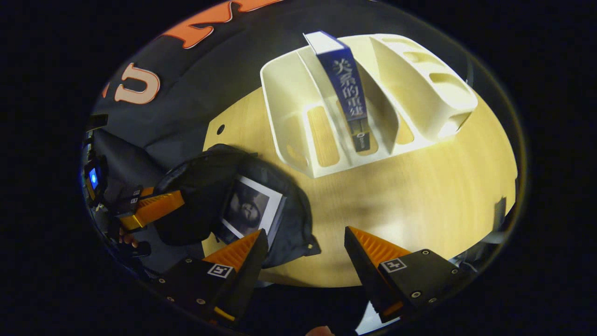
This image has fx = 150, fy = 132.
Q1. How far does the camera sit from the surface at (399,237)? Answer in inches. Tell me briefly.
A1. 7.6 in.

Q2. Estimate the true distance between the surface at (399,237) and the surface at (387,267). Answer in inches. Tell me briefly.
A2. Somewhere around 7.5 in.

Q3. Along the viewing direction, how far away is the surface at (252,138)? Answer in inches. Tell me briefly.
A3. That's 17.7 in.

Q4. Tell me the distance from the viewpoint to the surface at (316,197). Answer in inches. Tell me briefly.
A4. 11.5 in.

Q5. What's the distance between the surface at (370,124) and the surface at (407,170)? Answer in inches. Tell me briefly.
A5. Looks like 5.1 in.

Q6. From where the camera is, is the surface at (387,267) the more distant one compared to the surface at (370,124)? Yes or no?
A6. No

Q7. Tell which is farther away: the surface at (407,170) or the surface at (239,247). Tell me briefly.
A7. The farther one is the surface at (407,170).

